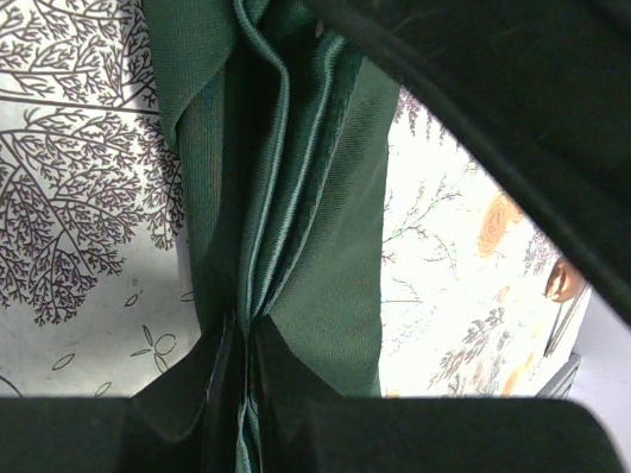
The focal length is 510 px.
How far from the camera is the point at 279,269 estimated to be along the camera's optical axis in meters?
0.137

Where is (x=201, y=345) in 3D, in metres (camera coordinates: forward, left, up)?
(0.111, 0.026, -0.024)

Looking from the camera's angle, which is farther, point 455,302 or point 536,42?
point 455,302

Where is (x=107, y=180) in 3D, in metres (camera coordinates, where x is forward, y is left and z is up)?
(0.109, 0.046, 0.013)

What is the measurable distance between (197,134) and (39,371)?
64 millimetres

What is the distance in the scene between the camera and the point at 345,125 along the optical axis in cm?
14.3

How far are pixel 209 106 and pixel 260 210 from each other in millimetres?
27

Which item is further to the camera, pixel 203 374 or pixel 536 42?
pixel 203 374

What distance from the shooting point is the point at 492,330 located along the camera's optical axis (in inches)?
14.83

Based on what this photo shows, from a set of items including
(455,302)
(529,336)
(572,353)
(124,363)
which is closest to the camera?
(124,363)

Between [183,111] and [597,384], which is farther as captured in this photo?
[597,384]

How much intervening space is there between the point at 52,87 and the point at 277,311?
0.086 m

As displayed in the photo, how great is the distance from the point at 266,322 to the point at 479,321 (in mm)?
247

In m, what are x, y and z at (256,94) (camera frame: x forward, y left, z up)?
(0.117, 0.014, 0.032)

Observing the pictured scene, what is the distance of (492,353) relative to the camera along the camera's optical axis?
15.53 inches

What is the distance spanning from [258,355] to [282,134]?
50mm

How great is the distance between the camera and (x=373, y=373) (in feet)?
0.666

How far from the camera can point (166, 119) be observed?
0.362ft

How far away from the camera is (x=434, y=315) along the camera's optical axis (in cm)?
28.1

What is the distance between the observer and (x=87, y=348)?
0.383ft

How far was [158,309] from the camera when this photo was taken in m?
0.131

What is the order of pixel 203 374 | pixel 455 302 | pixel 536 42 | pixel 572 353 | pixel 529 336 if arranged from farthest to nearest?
pixel 572 353 → pixel 529 336 → pixel 455 302 → pixel 203 374 → pixel 536 42

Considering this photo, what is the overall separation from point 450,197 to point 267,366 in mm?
174
